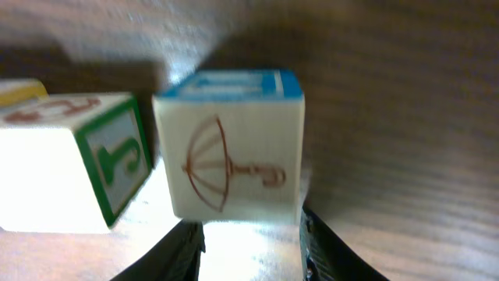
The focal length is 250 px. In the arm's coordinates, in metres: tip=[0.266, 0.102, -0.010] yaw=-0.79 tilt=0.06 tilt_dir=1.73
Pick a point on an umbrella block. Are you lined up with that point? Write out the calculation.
Umbrella block: at (229, 113)
Going straight down, the gripper lands at: (247, 224)
Error right in the picture ~ -0.002 m
Error up in the picture ~ 0.054 m
Picture right, in the arm's axes = (cos(yaw), sin(yaw)) = (cos(-0.79), sin(-0.79)) = (0.704, -0.710)
Picture up, in the arm's axes = (-sin(yaw), cos(yaw)) = (0.710, 0.704)
Move = error right * picture right + error up * picture up = -0.002 * (0.704, -0.710) + 0.054 * (0.710, 0.704) = (0.037, 0.039) m
Goal = tip + move = (0.266, 0.102) + (0.037, 0.039) = (0.303, 0.141) m
Length of the move = sqrt(0.037**2 + 0.039**2) = 0.054 m
Lined up (within 0.02 m)? 0.054 >= 0.02, so no
